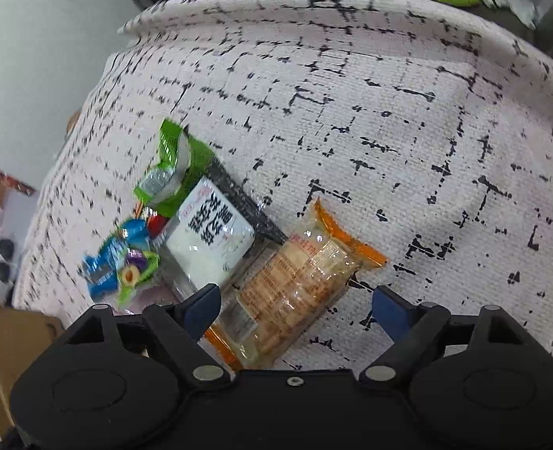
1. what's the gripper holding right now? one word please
nothing
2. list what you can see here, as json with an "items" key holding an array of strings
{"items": ["clear packet with orange ends", "white and black packet", "green shiny wrapper", "blue and multicolored wrapper", "white cloth with black marks", "black gripper fingers"]}
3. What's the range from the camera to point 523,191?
around 11 cm
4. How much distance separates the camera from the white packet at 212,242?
around 16 cm
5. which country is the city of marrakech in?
marrakech is in morocco.
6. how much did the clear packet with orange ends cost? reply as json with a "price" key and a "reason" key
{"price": null, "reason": "can't tell the price from a photo"}
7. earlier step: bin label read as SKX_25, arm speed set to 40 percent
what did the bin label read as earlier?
the bin label read as SKX_25.
